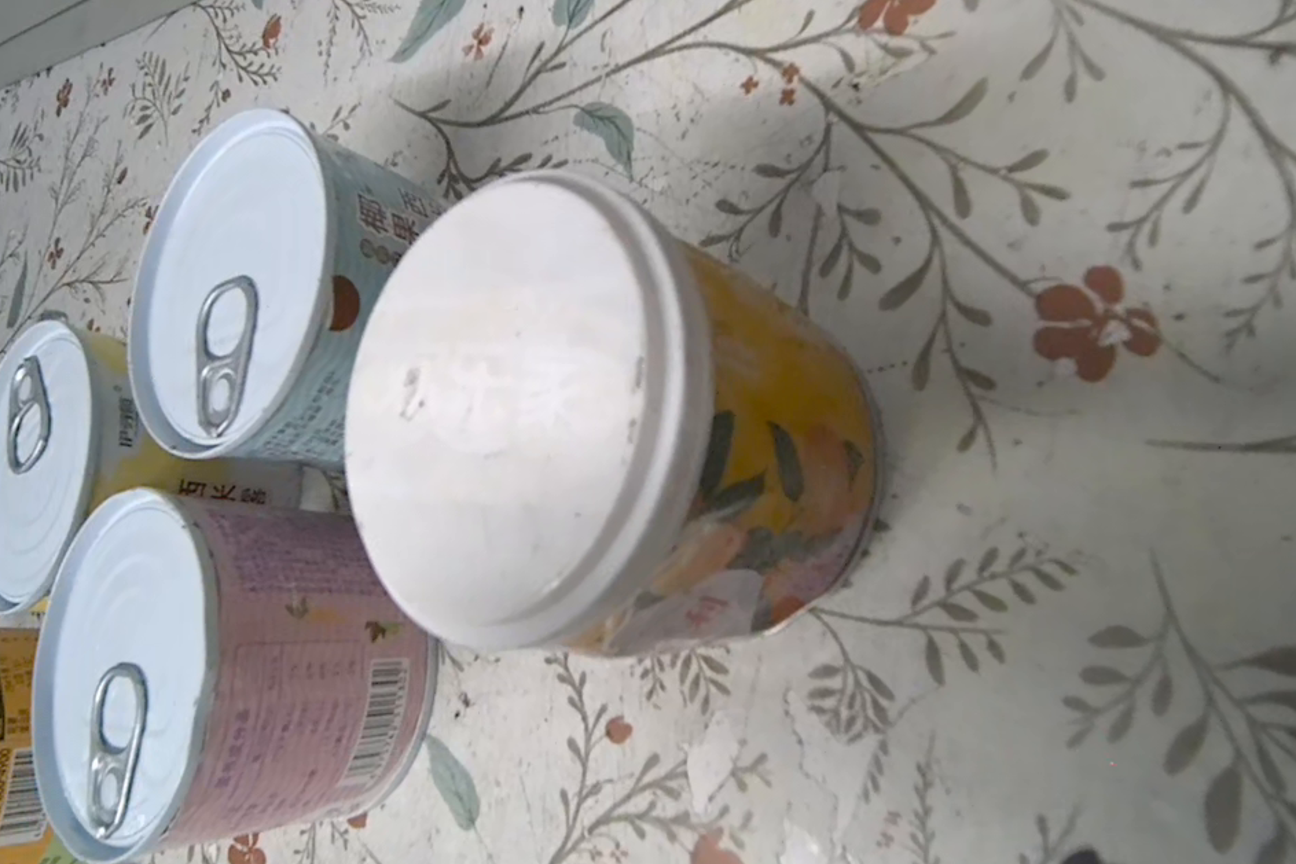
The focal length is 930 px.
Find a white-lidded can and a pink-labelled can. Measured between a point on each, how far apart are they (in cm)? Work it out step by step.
White-lidded can: at (286, 223), depth ≈ 19.8 cm
Pink-labelled can: at (231, 664), depth ≈ 18.7 cm
Difference across the image ≈ 8.6 cm
Depth difference = 19.8 − 18.7 = 1.1 cm
Distance = √(difference across the image² + depth difference²) = √(8.6² + 1.1²) = 8.7 cm
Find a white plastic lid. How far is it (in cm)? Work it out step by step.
Position in the image: (533, 360)
Opposite edges: (469, 646), (585, 181)
Span in pixels = √((585 − 469)² + (646 − 181)²) = 479 px
Real span ≈ 6.2 cm
Depth = focal length × real span / span in pixels = 930 × 6.2 / 479 = 12.0 cm
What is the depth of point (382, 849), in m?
0.231
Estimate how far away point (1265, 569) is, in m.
0.135
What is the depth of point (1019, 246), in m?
0.165
